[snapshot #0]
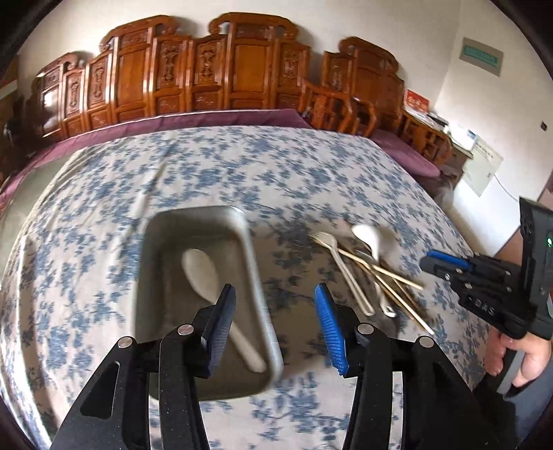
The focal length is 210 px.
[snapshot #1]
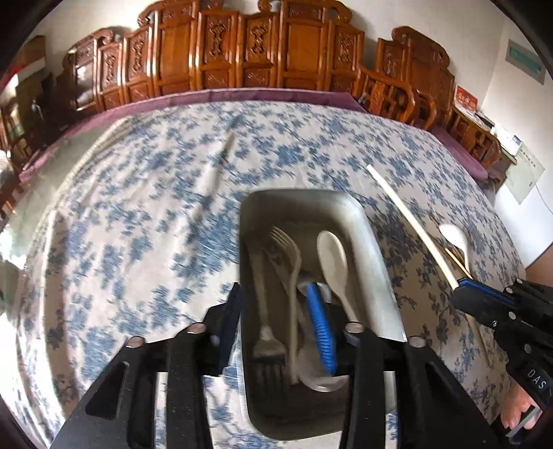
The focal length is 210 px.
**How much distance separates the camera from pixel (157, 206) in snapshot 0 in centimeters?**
31.5 cm

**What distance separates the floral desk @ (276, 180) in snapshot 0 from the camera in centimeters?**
40.7 cm

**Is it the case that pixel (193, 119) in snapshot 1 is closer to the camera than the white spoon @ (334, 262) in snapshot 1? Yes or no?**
No

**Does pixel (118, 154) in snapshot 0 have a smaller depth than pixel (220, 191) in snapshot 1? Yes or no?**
No

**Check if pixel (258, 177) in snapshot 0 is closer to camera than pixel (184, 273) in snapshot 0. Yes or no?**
No

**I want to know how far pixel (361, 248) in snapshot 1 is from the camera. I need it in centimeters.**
20.0 cm

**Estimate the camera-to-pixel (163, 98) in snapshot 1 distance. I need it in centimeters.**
85.2 cm

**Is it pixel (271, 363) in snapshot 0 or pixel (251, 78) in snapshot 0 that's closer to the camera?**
Pixel (271, 363) in snapshot 0

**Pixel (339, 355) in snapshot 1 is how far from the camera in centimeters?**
6.6 cm

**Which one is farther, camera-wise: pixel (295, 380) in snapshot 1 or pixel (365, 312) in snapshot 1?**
Pixel (365, 312) in snapshot 1

